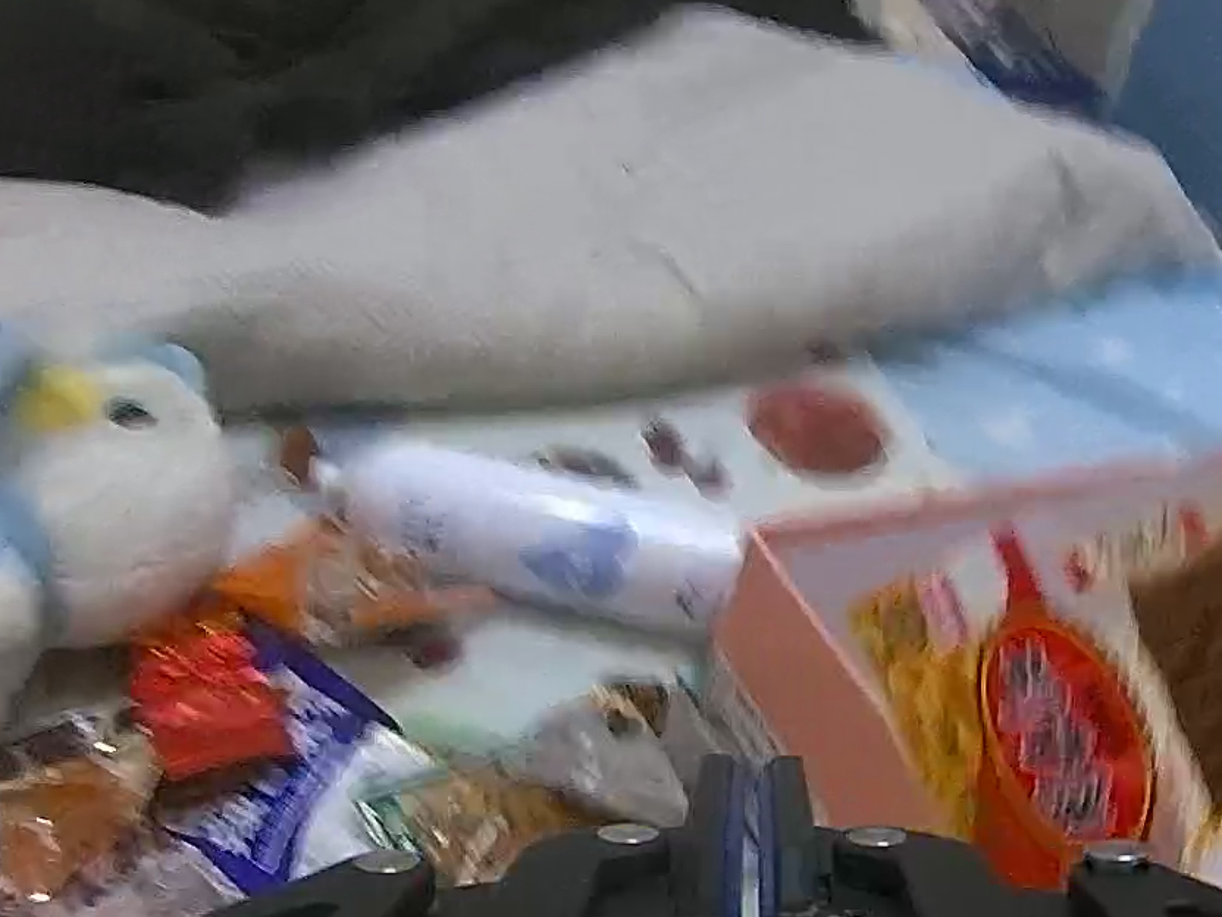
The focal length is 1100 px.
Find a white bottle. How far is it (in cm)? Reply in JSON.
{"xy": [535, 531], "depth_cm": 47.7}
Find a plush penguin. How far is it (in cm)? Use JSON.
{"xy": [21, 560], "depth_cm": 34.4}
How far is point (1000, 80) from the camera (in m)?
1.85
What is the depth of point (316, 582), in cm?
42.5
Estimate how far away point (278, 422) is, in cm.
55.7
